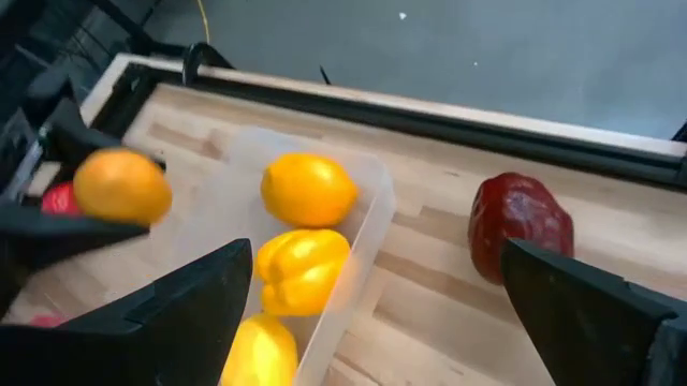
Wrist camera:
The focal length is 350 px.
Question: Fingertips to the citrus, what's the distance in m? Leave out the unit.
Answer: 0.210

Question: in gripper frame, up/down to the yellow pepper in m? Leave out the unit. Positive means down.
Answer: 0.094

Question: is the gripper right of the yellow pepper
Write 1 for yes and 0 for no.
Answer: 1

